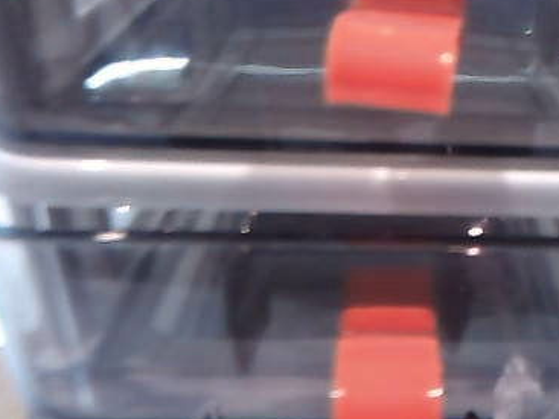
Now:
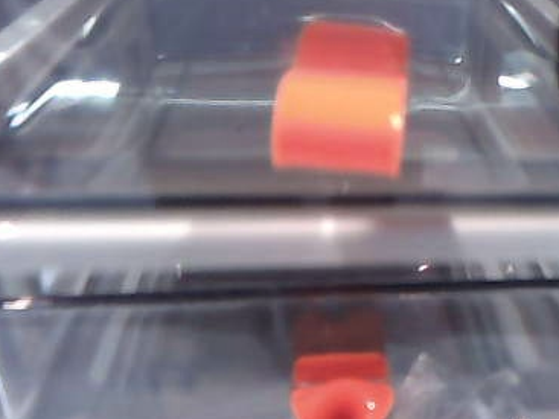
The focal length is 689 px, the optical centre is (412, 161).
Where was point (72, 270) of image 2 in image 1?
[155, 202]
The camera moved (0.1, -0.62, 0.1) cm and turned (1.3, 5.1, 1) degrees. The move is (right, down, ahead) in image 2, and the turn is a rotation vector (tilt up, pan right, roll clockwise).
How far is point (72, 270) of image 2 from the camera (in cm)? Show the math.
Same point in image 1: (155, 202)
Lens distortion: small
Without the rotation = (155, 202) rotated by (-1.3, -5.1, -1) degrees = (83, 225)
Parallax in y = 225 - 270 = -45 px
Pixels from centre = 225 - 161 = 64 px
Depth = (focal length * move down - pixels from centre * move ahead) / parallax = (689 * (-0.62) - 64 * 0.1) / (-45) = (-427.18 - 6.4) / (-45) = -433.58 / (-45) = 9.6 cm
